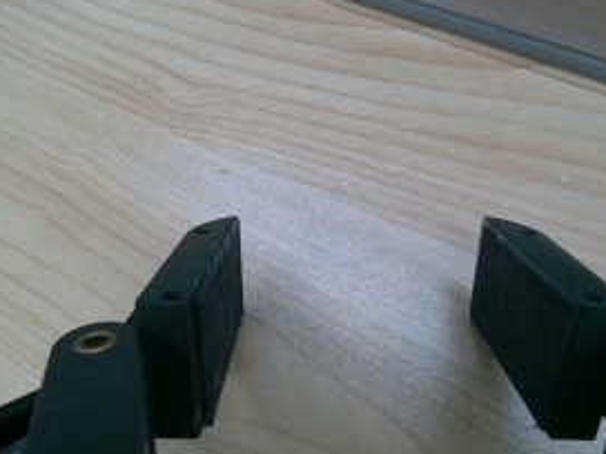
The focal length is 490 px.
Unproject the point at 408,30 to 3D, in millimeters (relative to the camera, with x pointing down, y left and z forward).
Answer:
(-64, -34, 157)

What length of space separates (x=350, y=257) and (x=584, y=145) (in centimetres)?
7.2

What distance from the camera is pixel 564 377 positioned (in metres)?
0.07

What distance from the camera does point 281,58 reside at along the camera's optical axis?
0.500ft

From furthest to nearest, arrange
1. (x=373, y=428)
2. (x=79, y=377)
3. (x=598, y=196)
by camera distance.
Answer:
1. (x=598, y=196)
2. (x=373, y=428)
3. (x=79, y=377)

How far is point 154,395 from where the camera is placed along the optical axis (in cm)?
6.4

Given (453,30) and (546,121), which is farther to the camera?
(453,30)

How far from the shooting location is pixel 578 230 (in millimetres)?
115

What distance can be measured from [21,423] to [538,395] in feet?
0.24

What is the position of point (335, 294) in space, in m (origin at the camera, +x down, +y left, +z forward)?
(0.016, -0.007, 0.110)

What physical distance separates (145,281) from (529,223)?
9.3 centimetres

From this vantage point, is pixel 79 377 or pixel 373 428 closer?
pixel 79 377

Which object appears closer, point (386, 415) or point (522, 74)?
point (386, 415)

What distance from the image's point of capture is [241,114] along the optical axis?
0.14 metres

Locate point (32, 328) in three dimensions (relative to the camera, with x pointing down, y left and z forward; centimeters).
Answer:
(2.3, 6.1, 11.1)

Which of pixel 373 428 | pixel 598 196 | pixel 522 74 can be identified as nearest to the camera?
pixel 373 428

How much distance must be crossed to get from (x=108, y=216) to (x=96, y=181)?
1.3 centimetres

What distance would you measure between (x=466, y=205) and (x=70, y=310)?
9.8 centimetres

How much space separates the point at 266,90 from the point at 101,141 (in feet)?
0.16

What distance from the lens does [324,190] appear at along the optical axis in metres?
0.12

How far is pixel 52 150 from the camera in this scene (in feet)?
0.45

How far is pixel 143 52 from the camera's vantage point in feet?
0.52

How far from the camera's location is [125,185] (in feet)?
0.43
